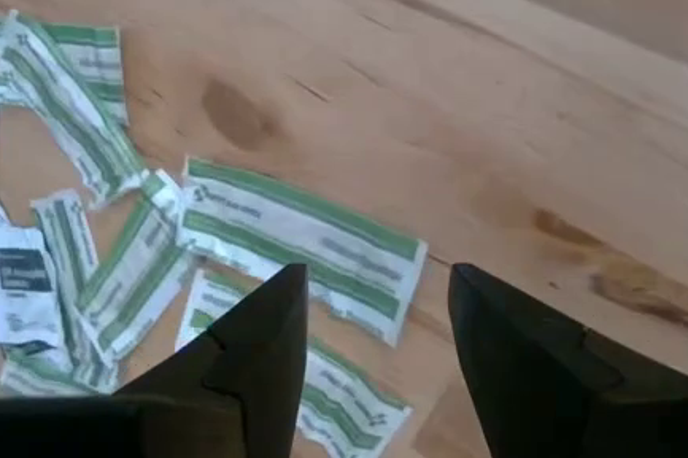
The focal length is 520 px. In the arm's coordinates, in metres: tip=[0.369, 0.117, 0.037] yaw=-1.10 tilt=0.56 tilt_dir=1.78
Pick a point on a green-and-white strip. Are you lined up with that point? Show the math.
Green-and-white strip: at (301, 240)
Going straight down, the gripper lands at: (450, 232)
Gap right in the image ≈ -0.047 m
Gap up in the image ≈ -0.009 m
Image right, in the arm's axes = (cos(yaw), sin(yaw)) = (cos(-1.10), sin(-1.10)) = (0.454, -0.891)
Image up, in the arm's axes = (-sin(yaw), cos(yaw)) = (0.891, 0.454)
Move = gap right × image right + gap up × image up = -0.047 × (0.454, -0.891) + (-0.009) × (0.891, 0.454) = (-0.029, 0.038) m
Goal = tip + move = (0.369, 0.117) + (-0.029, 0.038) = (0.340, 0.155) m
Distance to move = √((-0.029)² + 0.038²) = 0.048 m
Lined up (within 0.02 m)? 0.048 ≥ 0.02, so no
